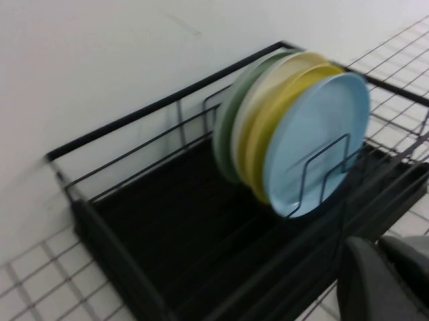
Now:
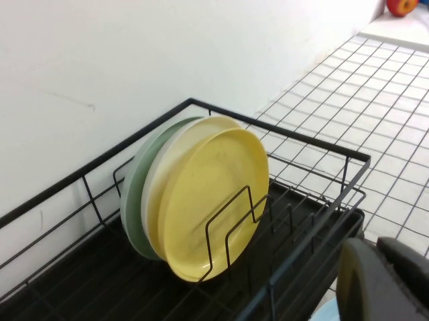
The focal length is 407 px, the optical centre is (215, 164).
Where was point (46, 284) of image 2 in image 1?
[134, 190]
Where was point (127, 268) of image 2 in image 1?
[203, 188]
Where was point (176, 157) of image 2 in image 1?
[271, 87]
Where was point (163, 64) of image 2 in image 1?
[262, 5]
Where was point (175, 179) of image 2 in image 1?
[268, 105]
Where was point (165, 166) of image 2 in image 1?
[260, 93]
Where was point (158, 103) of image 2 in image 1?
[250, 43]
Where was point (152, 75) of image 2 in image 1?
[250, 15]
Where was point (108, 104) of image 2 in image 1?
[209, 37]
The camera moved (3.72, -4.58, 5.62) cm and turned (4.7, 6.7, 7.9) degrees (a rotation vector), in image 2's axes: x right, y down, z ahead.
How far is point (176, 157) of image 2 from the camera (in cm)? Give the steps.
Same point in image 1: (271, 87)
Lens distortion: small
Corrected for the turn = (271, 87) rotated by (-4.7, -6.7, -7.9) degrees = (214, 118)
Shift in y = 118 - 157 = -39 px
Pixels from centre = 118 - 164 = -46 px
Depth = (focal length × move down - pixels from centre × move ahead) / shift = (407 × (-4.58) - (-46) × 5.62) / (-39) = (-1864.06 - (-258.52)) / (-39) = -1605.54 / (-39) = 41.2 cm
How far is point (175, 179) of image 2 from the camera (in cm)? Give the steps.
Same point in image 1: (268, 105)
Lens distortion: small
Corrected for the turn = (268, 105) rotated by (-4.7, -6.7, -7.9) degrees = (214, 136)
Shift in y = 136 - 179 = -43 px
Pixels from centre = 136 - 164 = -28 px
Depth = (focal length × move down - pixels from centre × move ahead) / shift = (407 × (-4.58) - (-28) × 5.62) / (-43) = (-1864.06 - (-157.36)) / (-43) = -1706.7 / (-43) = 39.7 cm
